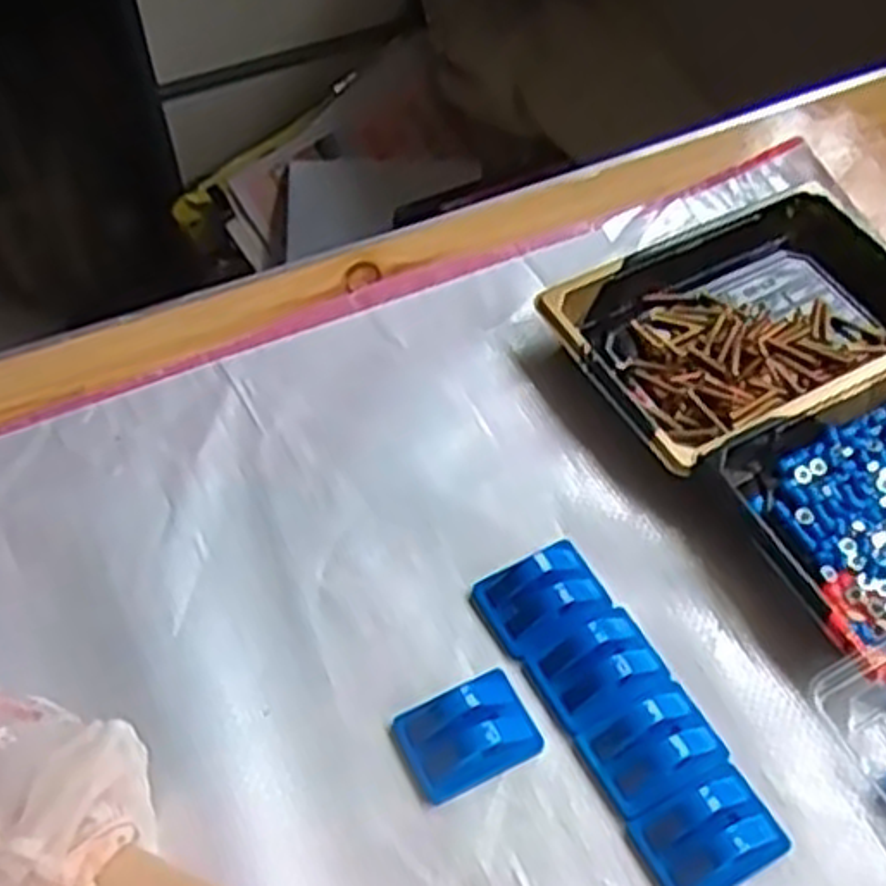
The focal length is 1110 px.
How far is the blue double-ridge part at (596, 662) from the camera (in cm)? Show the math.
Opposite edges: (542, 700), (646, 638)
Actual span ≈ 4.3 cm
Span in pixels = √((646 - 542)² + (700 - 638)²) = 121 px
Distance = focal length × actual span / span in pixels = 1110 × 4.3 / 121 = 39.4 cm
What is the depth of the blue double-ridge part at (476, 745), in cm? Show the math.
Opposite edges: (405, 767), (524, 708)
Actual span ≈ 4.6 cm
Span in pixels = √((524 - 405)² + (767 - 708)²) = 133 px
Distance = focal length × actual span / span in pixels = 1110 × 4.6 / 133 = 38.4 cm
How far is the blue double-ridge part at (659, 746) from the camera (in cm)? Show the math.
Opposite edges: (600, 787), (704, 718)
Actual span ≈ 4.3 cm
Span in pixels = √((704 - 600)² + (787 - 718)²) = 125 px
Distance = focal length × actual span / span in pixels = 1110 × 4.3 / 125 = 38.2 cm
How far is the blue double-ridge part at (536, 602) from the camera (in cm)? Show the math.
Opposite edges: (488, 628), (588, 565)
Actual span ≈ 4.4 cm
Span in pixels = √((588 - 488)² + (628 - 565)²) = 118 px
Distance = focal length × actual span / span in pixels = 1110 × 4.4 / 118 = 41.4 cm
